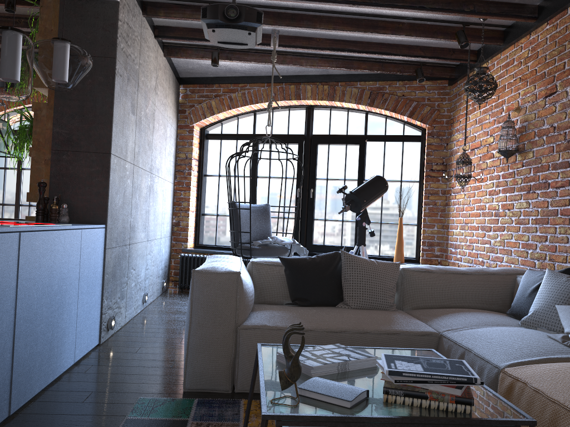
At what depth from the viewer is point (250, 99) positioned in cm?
614

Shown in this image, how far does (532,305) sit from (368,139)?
3664mm

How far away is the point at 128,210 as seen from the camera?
4.04 m

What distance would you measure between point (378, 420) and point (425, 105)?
16.1 ft

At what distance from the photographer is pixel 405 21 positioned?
4.32m

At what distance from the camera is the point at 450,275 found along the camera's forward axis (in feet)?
11.3

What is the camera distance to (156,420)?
220 centimetres

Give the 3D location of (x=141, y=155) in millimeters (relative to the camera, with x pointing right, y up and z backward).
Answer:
(-1276, 546, -4395)

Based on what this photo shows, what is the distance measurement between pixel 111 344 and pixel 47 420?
131 cm

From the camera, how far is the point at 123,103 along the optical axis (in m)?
3.70

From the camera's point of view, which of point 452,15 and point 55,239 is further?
point 452,15

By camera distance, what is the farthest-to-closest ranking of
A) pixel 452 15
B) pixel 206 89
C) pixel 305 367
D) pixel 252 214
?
1. pixel 206 89
2. pixel 252 214
3. pixel 452 15
4. pixel 305 367

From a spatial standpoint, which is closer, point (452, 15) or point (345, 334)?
point (345, 334)

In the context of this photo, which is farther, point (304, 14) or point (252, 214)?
point (252, 214)

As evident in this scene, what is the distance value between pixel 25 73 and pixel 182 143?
400cm

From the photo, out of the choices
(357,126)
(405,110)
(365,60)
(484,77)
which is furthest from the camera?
(357,126)

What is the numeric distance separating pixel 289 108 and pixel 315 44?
1.59 metres

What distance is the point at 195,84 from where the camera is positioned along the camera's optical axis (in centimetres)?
634

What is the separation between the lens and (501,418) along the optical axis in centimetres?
137

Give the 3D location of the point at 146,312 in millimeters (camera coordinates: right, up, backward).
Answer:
(-1311, -912, -4680)

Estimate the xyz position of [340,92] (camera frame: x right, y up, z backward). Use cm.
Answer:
(66, 149, -591)

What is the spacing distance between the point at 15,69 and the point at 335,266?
2103mm

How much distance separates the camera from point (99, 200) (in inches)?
136
